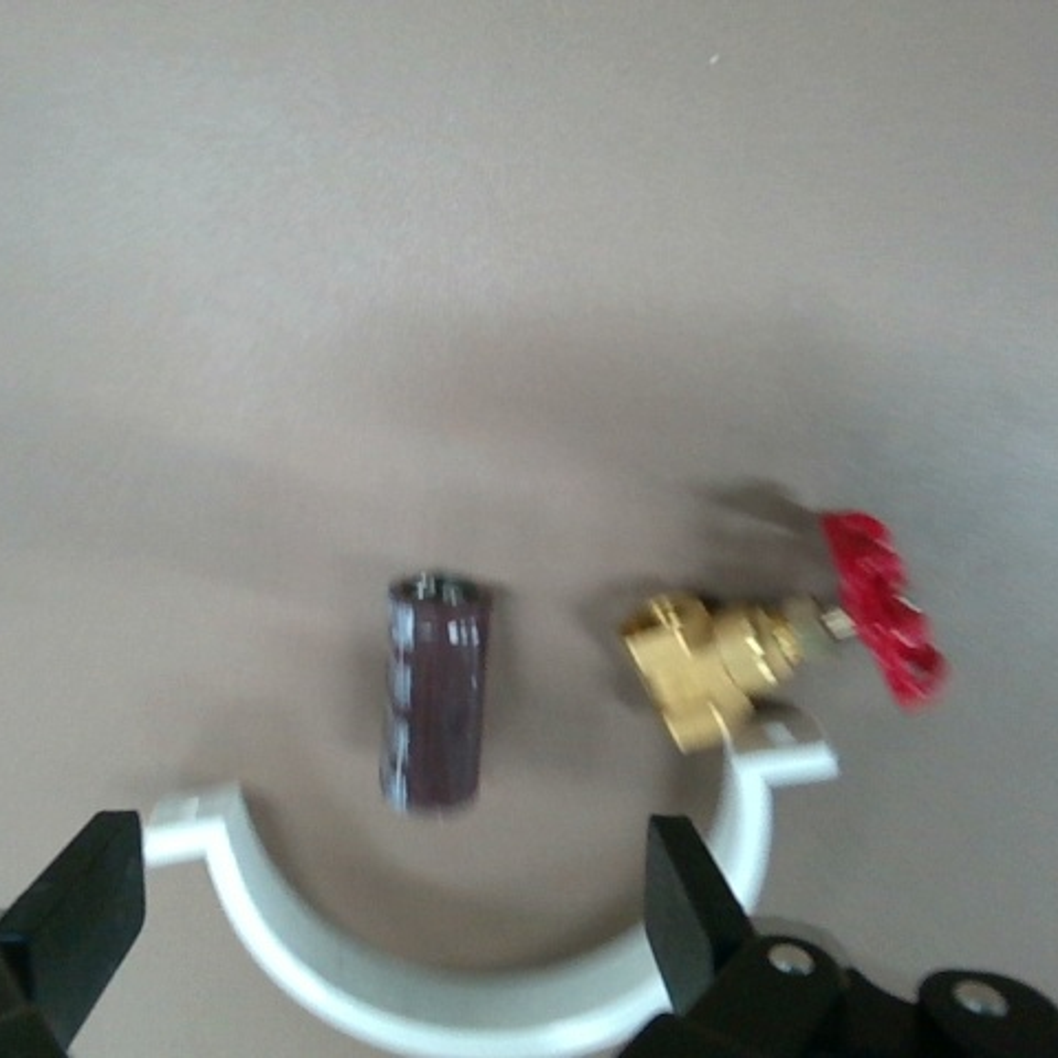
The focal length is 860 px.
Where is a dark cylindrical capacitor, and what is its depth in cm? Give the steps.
Position in the image: (435, 691)
Endpoints: (430, 811), (442, 573)
Apparent size = √((442 - 430)² + (811 - 573)²) = 238 px
Actual size ≈ 6.7 cm
Depth = focal length · actual size / apparent size = 860 · 6.7 / 238 = 24.2 cm
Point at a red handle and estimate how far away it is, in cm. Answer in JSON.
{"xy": [880, 605], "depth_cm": 19.9}
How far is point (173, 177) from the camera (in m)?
0.23
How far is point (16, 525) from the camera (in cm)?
25.8
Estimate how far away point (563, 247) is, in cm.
22.5
